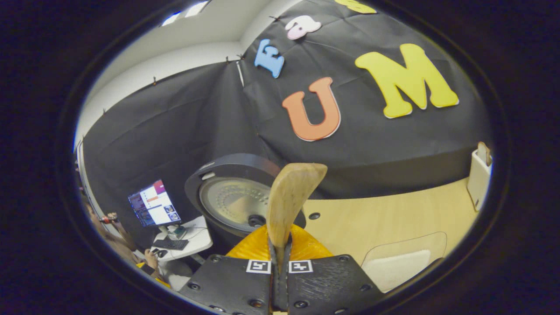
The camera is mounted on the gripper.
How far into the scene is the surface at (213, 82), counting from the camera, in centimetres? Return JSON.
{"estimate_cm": 85.8}
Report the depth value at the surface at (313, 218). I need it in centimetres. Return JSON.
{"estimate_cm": 59.8}
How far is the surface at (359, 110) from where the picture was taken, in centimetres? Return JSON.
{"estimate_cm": 46.7}
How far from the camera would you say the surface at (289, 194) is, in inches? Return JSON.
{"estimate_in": 3.6}
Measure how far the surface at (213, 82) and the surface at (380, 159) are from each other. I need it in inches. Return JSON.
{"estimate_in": 49.0}
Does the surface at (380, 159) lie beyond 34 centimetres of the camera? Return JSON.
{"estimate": true}
